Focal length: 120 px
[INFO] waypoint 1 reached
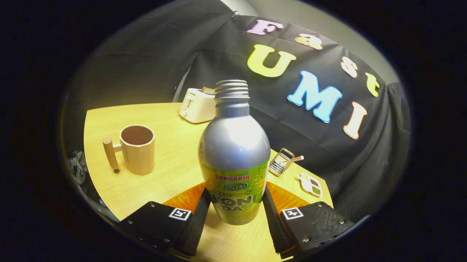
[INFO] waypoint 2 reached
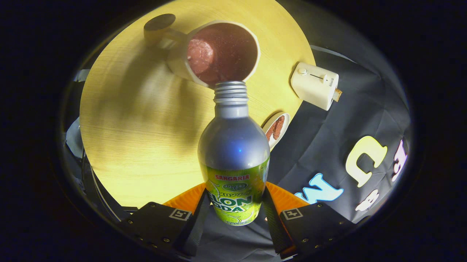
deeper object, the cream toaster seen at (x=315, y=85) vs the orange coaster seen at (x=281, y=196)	the cream toaster
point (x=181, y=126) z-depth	0.261 m
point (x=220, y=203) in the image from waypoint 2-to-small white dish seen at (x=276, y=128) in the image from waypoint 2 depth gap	0.387 m
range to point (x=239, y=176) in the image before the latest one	0.083 m
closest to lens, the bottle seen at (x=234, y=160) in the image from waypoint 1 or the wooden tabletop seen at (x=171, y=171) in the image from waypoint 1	the bottle
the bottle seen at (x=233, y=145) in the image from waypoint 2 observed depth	0.081 m
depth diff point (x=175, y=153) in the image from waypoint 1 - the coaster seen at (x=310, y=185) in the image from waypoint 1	-0.056 m
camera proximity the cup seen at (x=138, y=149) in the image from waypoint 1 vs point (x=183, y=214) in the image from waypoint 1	point (x=183, y=214) in the image from waypoint 1
